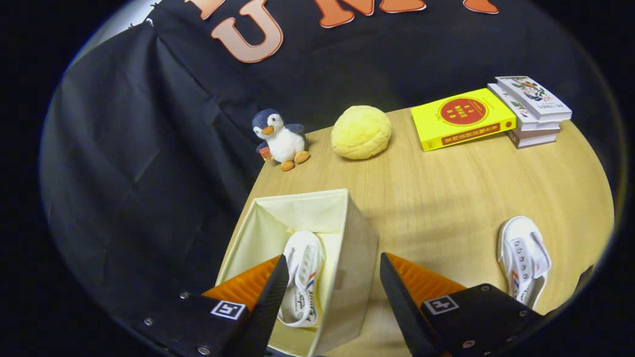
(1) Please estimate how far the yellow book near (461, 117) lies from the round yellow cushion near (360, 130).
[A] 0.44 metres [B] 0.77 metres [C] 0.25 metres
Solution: C
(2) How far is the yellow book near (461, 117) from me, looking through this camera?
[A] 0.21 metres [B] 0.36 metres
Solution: B
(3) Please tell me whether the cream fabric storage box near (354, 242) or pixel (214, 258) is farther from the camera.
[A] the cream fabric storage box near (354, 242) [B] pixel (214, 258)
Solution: B
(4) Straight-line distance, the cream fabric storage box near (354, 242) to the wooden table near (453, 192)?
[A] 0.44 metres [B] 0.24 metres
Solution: B
